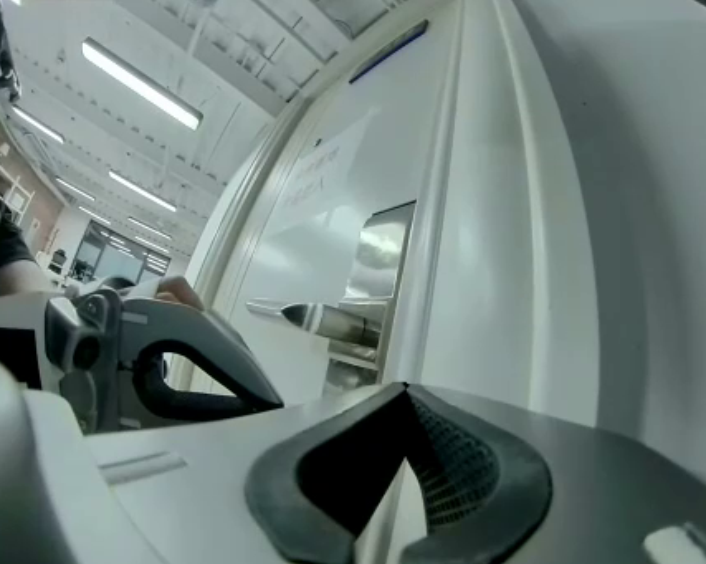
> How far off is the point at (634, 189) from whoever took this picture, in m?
approx. 0.065 m
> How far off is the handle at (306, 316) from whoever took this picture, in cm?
approx. 18.1 cm
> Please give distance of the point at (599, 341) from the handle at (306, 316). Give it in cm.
approx. 16.8 cm
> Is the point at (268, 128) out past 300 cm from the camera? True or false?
false
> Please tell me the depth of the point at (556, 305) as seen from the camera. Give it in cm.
approx. 7.0 cm
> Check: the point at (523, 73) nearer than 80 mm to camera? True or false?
false
